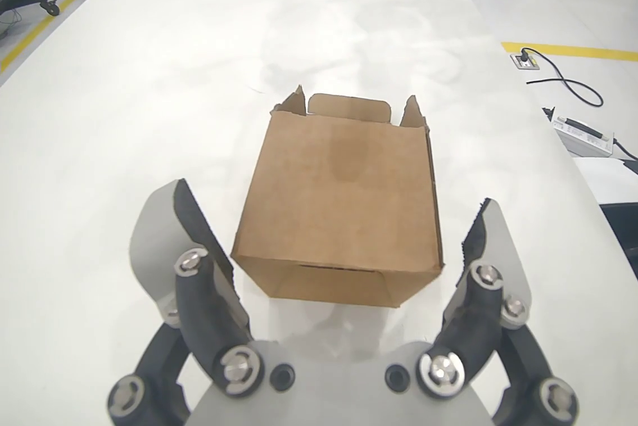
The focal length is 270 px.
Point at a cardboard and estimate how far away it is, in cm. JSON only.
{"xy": [340, 221], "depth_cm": 11.0}
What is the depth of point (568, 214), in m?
0.21
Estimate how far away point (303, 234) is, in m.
0.11
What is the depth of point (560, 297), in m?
0.17
